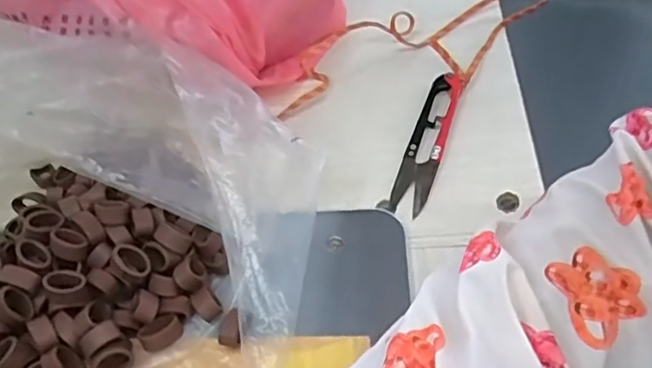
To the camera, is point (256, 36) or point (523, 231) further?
point (256, 36)

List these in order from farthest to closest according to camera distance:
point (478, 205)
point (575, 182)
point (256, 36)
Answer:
point (256, 36)
point (478, 205)
point (575, 182)

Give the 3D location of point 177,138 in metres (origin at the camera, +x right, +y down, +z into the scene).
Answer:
(-0.083, -0.025, 0.334)

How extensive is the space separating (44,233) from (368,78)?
0.226 m

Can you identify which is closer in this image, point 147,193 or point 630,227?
point 630,227

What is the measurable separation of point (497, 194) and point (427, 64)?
0.372ft

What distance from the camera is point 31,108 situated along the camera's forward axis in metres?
0.326

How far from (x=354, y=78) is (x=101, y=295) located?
0.708ft

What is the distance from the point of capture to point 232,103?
34.0 centimetres

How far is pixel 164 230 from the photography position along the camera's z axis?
31.1 cm

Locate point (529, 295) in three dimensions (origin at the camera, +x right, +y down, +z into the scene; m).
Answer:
(0.072, 0.040, 0.214)

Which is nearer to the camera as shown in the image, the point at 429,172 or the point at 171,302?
the point at 171,302

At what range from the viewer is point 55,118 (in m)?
0.328

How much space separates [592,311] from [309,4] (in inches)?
10.96

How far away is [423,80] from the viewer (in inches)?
15.98

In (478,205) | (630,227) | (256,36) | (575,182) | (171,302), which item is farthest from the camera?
(256,36)

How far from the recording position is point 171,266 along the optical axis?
1.005ft

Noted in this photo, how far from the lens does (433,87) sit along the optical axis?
0.385 meters

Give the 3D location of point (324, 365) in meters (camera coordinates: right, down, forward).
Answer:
(-0.001, 0.087, 0.288)

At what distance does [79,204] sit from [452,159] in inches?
8.52

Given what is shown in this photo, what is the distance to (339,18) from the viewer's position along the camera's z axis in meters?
0.430

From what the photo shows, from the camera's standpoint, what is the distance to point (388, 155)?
14.52 inches

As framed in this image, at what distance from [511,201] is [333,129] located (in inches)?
4.64
